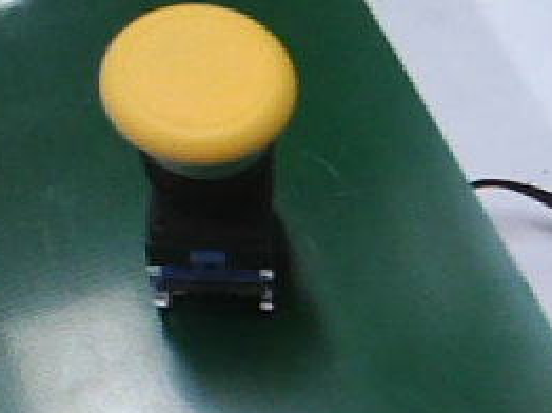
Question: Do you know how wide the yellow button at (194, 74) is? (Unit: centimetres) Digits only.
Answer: 3.6

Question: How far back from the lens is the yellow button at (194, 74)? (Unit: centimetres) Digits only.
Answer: 19.1

